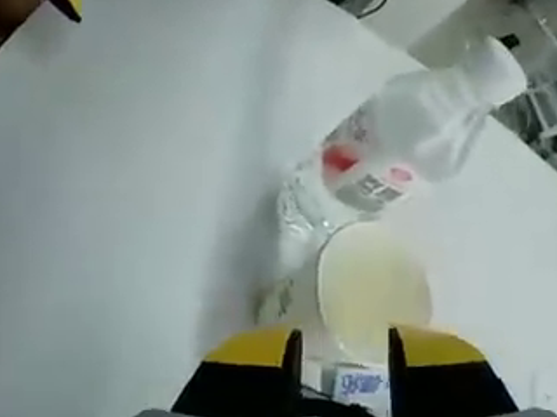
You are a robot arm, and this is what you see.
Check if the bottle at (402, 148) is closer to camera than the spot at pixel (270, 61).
yes

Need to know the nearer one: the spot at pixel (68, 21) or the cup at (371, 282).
cup at (371, 282)

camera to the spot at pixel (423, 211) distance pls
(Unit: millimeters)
348

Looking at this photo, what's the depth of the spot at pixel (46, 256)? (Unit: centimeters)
17.5

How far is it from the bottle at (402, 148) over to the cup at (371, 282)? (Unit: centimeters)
6.7

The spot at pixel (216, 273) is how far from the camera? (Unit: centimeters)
22.4

